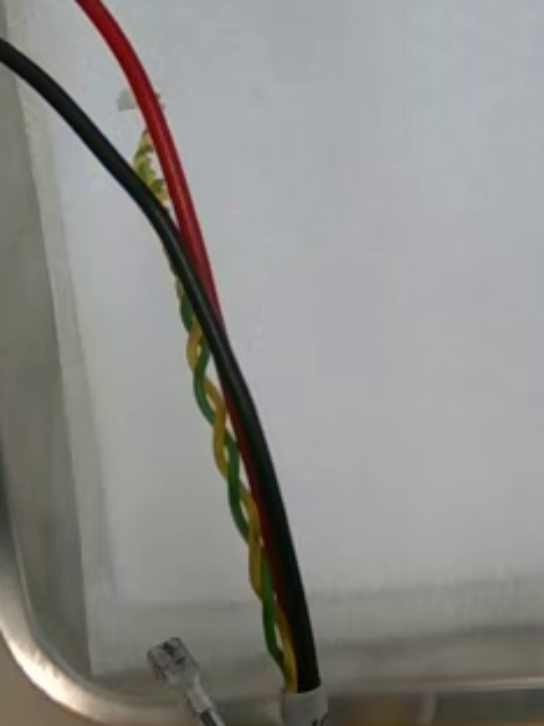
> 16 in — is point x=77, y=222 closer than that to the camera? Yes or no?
yes
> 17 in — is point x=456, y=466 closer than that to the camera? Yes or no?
yes
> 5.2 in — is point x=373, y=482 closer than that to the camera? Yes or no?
no
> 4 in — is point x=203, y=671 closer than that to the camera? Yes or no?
no
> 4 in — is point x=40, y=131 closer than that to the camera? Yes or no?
no
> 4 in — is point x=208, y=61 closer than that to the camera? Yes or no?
no
